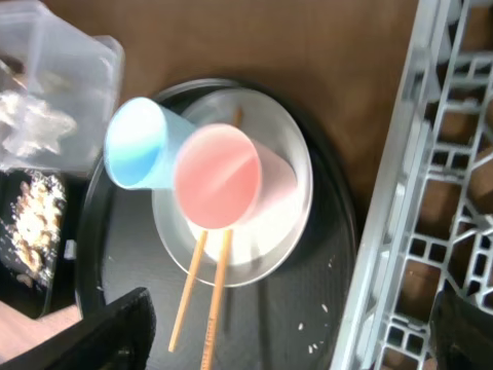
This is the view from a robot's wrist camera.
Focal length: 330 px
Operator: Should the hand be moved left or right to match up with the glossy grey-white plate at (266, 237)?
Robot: left
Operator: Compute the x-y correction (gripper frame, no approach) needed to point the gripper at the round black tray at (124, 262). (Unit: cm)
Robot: 19.8 left and 18.1 down
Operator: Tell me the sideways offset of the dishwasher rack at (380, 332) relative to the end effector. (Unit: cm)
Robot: 6.2 right
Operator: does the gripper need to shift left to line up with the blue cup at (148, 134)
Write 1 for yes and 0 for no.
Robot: 1
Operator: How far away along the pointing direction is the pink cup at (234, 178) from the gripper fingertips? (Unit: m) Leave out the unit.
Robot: 0.173
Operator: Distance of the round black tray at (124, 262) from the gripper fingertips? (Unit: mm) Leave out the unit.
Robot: 368
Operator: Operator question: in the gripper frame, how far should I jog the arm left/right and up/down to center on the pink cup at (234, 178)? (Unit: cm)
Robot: 4.4 left and 3.5 down
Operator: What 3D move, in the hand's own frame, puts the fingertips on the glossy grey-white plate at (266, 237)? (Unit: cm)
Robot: 2.1 left, 10.4 down and 19.1 forward
